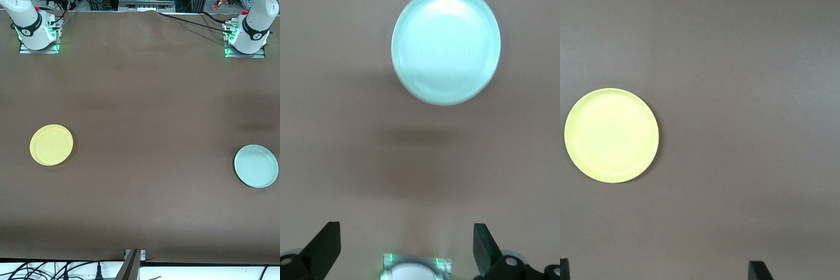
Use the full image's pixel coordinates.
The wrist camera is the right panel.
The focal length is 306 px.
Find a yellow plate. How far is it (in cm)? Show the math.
Pixel: (612, 135)
Edge pixels: (564, 135), (659, 135)
Size in pixels = 659 − 564 = 95 px
Real size ≈ 18.9 cm
Depth = focal length × real size ÷ size in pixels = 306 × 18.9 ÷ 95 = 60.9 cm
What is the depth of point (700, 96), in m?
0.600
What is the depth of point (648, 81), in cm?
59.7
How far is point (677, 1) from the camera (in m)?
0.577
